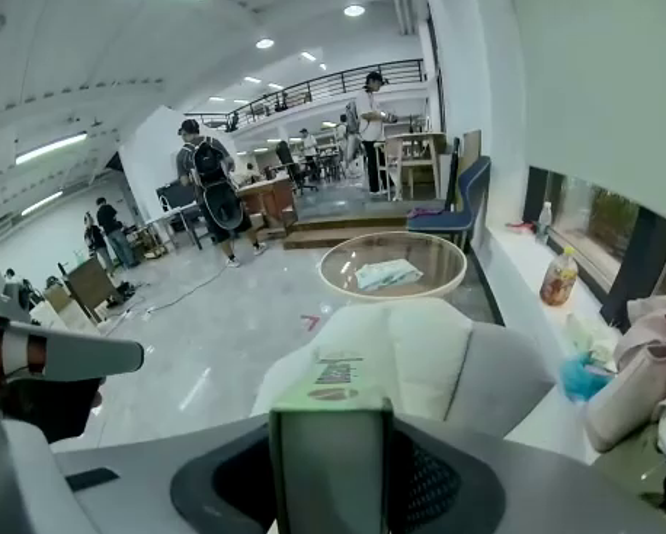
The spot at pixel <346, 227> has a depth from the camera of 2.48 meters.
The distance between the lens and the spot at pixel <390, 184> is 2.78 meters.
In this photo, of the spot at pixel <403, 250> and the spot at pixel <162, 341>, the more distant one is the spot at pixel <162, 341>.
